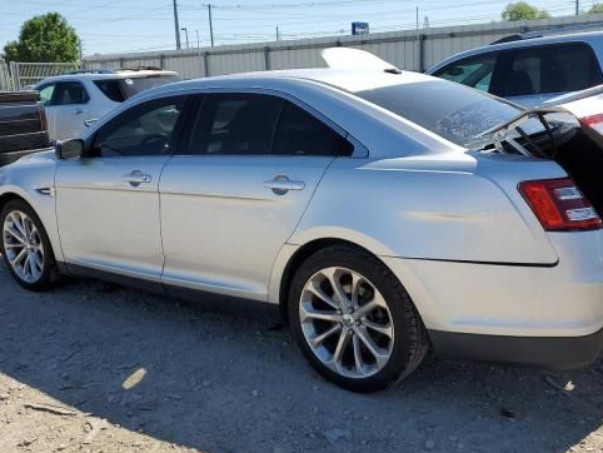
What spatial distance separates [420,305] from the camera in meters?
3.02

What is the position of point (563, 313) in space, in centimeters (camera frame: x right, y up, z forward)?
(110, -37, 274)

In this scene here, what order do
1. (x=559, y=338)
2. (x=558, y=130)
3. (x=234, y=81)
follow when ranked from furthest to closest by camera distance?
(x=234, y=81) → (x=558, y=130) → (x=559, y=338)

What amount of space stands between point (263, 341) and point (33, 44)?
174 ft

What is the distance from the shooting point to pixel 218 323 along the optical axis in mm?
4401

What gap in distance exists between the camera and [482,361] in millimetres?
2968

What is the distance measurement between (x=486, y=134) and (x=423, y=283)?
779mm

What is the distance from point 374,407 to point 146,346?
5.25 ft

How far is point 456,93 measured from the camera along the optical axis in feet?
12.6

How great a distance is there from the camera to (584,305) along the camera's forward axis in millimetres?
2719

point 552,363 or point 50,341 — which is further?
point 50,341

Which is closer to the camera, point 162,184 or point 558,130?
point 558,130

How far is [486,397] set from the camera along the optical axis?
10.8 ft

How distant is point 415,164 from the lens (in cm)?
305

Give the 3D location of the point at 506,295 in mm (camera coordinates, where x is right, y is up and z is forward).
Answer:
(881, -299, 2815)

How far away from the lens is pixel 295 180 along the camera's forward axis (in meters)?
3.44

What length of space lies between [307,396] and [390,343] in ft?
1.83

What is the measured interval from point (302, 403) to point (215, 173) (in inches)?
54.5

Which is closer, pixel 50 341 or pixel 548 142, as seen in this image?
pixel 548 142

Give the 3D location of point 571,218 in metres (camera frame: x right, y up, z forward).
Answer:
(1.13, 0.03, 2.74)

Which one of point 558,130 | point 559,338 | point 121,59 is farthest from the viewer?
point 121,59

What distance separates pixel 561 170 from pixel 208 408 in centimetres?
205

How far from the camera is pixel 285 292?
3.59 meters
